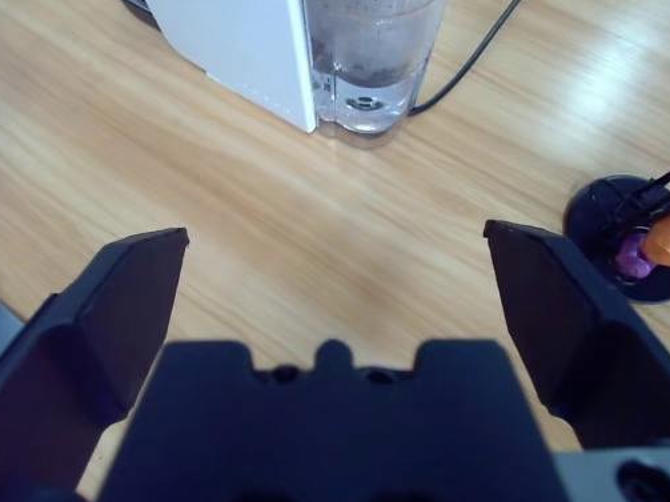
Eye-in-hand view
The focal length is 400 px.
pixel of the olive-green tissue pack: olive-green tissue pack not visible
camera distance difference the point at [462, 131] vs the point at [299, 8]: 12.5 centimeters
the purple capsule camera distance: 28.3 centimeters
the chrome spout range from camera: can't see any chrome spout
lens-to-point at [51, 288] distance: 32.9 centimeters
